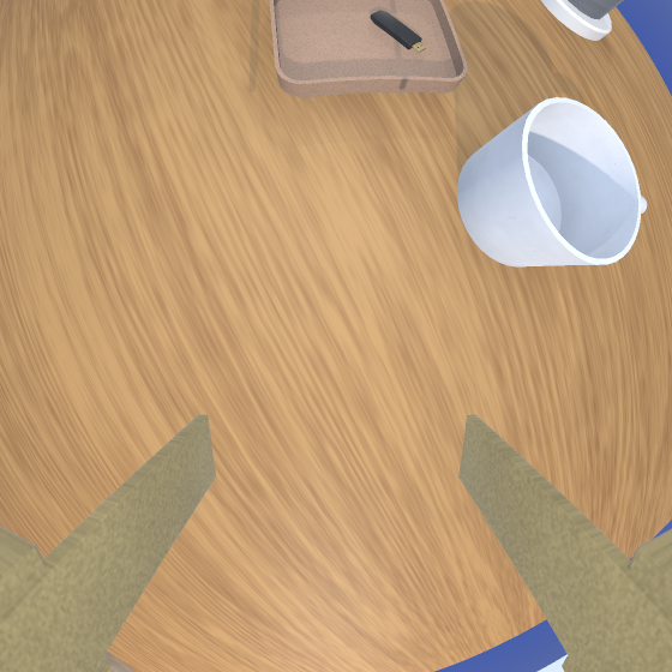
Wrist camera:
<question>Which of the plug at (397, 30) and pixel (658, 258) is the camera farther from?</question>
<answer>Pixel (658, 258)</answer>
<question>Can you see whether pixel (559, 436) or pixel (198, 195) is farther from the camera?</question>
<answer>Pixel (559, 436)</answer>
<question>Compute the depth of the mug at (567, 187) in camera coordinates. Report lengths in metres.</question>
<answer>Roughly 0.181 metres</answer>
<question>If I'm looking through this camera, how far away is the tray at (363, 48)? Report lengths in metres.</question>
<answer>Roughly 0.173 metres</answer>
